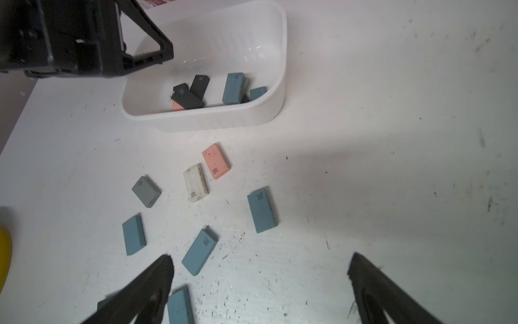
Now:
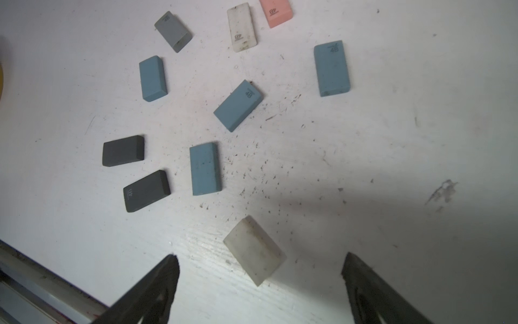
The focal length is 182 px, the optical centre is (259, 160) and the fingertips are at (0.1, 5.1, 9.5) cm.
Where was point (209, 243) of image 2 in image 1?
out of view
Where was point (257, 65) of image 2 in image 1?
[211, 211]
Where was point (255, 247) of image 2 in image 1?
out of view
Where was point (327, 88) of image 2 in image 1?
[260, 228]
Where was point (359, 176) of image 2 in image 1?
[297, 300]
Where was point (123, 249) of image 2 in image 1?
out of view
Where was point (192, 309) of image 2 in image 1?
out of view
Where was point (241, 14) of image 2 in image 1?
[193, 174]
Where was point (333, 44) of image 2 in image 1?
[259, 192]
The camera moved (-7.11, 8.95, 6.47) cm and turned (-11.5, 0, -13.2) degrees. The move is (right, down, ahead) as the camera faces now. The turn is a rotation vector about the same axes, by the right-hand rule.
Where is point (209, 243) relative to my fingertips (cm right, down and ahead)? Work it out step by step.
Same point in image 1: out of view, so can't triangulate
Estimated depth ≈ 16.6 cm
Right of the camera ≈ -4.6 cm
Down from the camera ≈ 7.1 cm
Offset = (right, down, depth) - fingertips = (-4.6, 7.1, 16.6) - (0.1, 5.1, 9.5) = (-4.7, 2.0, 7.1) cm
Between the fingers? no
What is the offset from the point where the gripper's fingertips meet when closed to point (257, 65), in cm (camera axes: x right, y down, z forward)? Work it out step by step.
Same point in image 1: (211, 211)
Lens distortion: small, but non-square pixels can throw off triangulation
Estimated depth ≈ 18.8 cm
Right of the camera ≈ -0.2 cm
Down from the camera ≈ -9.2 cm
Offset = (right, down, depth) - fingertips = (-0.2, -9.2, 18.8) - (0.1, 5.1, 9.5) = (-0.3, -14.3, 9.3) cm
Between the fingers? no
